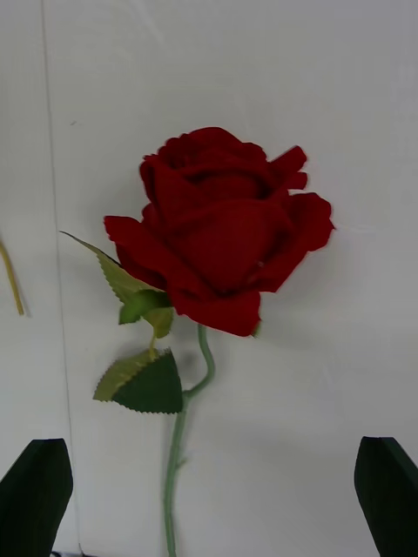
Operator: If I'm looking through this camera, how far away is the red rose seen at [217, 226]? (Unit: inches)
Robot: 4.5 in
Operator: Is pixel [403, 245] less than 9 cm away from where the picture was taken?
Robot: no
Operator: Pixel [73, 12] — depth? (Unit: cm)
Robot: 16.5 cm
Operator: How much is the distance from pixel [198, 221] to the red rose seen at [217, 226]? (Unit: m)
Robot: 0.006 m
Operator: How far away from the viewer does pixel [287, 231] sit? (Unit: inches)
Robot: 4.8 in
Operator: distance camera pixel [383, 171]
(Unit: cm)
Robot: 17.1 cm
